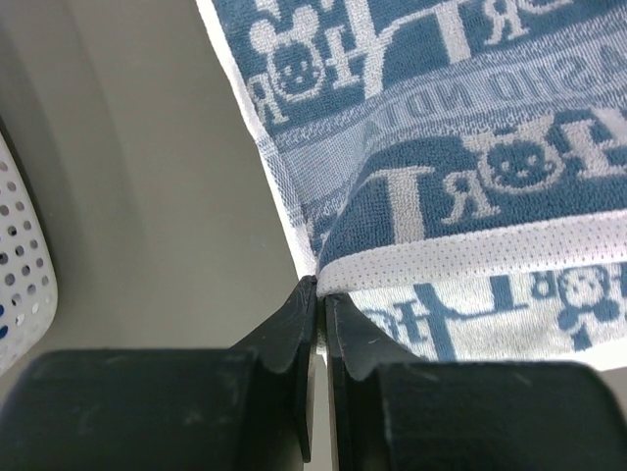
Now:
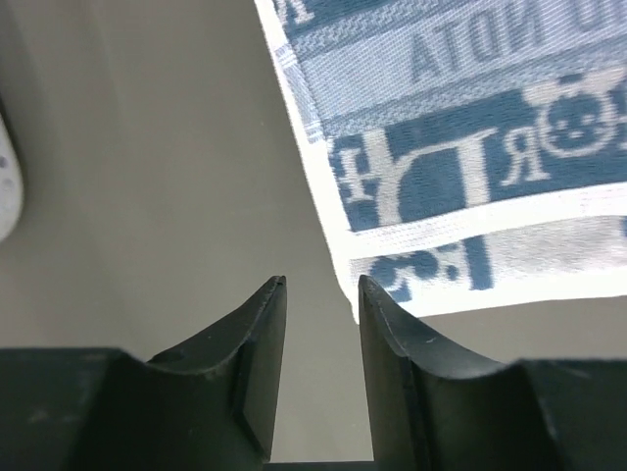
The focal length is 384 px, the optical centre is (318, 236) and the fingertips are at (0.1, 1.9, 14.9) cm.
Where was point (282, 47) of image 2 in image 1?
[264, 140]
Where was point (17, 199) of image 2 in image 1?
[53, 294]
